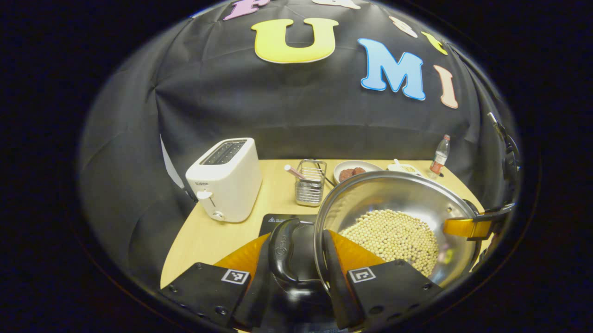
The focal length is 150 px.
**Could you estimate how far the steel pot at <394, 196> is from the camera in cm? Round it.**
23

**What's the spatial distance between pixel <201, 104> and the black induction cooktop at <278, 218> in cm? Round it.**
60

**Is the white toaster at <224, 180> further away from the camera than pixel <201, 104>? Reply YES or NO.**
NO

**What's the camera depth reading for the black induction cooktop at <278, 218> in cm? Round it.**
33

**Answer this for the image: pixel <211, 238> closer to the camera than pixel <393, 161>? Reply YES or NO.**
YES

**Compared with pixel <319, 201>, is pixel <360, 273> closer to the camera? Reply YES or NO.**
YES

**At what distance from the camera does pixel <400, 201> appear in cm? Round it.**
23

